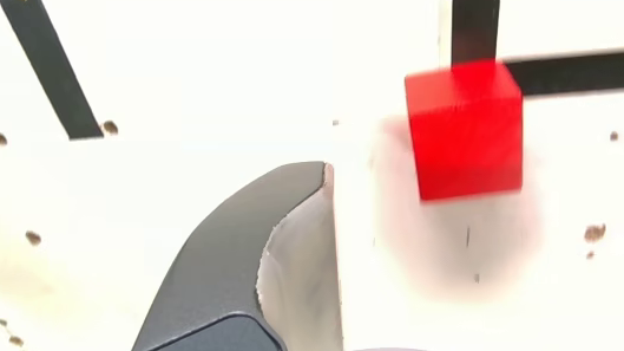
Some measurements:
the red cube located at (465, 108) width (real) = 3.9 cm
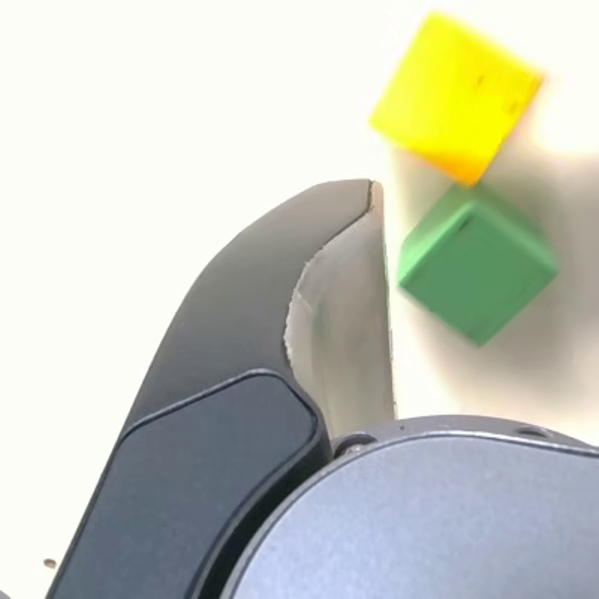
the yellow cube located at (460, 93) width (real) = 3.9 cm
